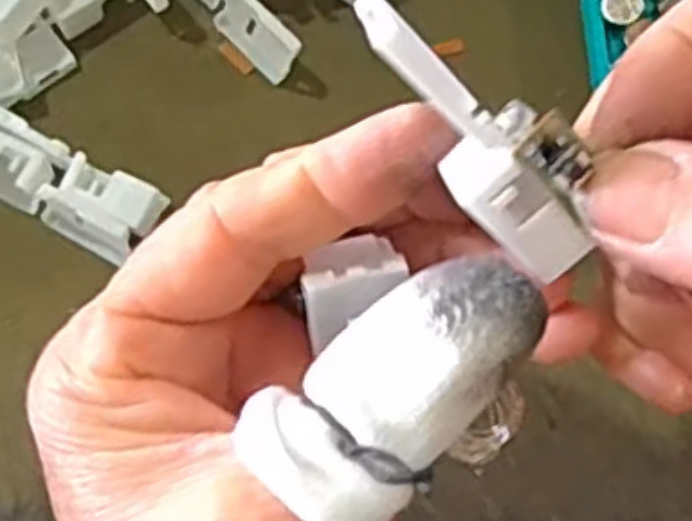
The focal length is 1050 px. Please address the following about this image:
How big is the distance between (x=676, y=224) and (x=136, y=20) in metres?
0.196

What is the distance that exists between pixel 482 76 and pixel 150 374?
162 millimetres

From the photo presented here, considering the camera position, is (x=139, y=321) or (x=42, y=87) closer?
(x=139, y=321)

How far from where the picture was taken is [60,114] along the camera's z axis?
0.972ft

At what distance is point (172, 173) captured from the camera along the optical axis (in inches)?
11.60

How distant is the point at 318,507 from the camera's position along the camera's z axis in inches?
6.24

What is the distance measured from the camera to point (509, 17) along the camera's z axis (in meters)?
0.308

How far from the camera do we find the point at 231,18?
0.301 metres

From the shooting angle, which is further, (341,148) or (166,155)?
(166,155)

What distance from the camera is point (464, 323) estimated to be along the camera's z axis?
6.39 inches

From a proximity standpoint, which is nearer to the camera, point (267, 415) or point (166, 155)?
point (267, 415)

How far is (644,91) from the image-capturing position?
16.6 centimetres

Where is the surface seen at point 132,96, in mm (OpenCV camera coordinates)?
(-62, -48, 301)

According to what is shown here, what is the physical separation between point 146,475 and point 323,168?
58 millimetres

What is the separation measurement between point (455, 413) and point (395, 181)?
39 millimetres

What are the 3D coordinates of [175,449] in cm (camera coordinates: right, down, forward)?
(-2.8, 3.1, 17.3)

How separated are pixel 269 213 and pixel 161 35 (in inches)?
5.74

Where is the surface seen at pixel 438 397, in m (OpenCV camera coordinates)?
(0.014, 0.021, 0.163)

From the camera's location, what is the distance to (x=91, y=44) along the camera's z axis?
0.301 meters

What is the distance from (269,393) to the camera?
171 mm
